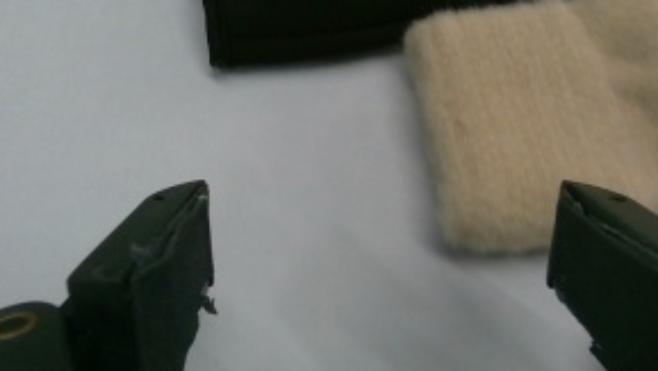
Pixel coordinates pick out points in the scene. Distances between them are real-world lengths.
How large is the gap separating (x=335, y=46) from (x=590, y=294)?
0.361 feet

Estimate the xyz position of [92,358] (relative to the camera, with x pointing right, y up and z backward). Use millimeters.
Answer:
(-32, -23, -67)

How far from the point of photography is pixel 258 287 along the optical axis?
128mm

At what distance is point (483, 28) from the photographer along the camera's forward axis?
141 mm

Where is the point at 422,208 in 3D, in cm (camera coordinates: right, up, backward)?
(2.6, -0.6, -13.7)

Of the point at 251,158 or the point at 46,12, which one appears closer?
the point at 251,158

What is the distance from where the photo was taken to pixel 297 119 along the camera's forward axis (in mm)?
152

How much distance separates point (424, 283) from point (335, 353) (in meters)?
0.029

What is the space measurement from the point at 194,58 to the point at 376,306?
10.1 cm

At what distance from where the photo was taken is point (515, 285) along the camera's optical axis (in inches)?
4.97

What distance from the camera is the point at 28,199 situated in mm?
142

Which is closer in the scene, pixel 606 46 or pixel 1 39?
pixel 606 46

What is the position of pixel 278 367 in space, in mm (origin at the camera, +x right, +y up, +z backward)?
(-12, -44, -118)

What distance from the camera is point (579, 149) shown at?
12.5 centimetres

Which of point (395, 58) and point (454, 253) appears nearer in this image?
point (454, 253)

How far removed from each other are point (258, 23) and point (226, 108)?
0.097ft

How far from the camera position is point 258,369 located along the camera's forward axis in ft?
0.387

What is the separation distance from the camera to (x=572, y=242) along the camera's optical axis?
0.085 metres

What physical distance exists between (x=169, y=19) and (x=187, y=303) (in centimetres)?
12.6

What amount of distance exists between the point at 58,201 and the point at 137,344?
0.093 m

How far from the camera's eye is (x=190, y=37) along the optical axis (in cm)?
17.0
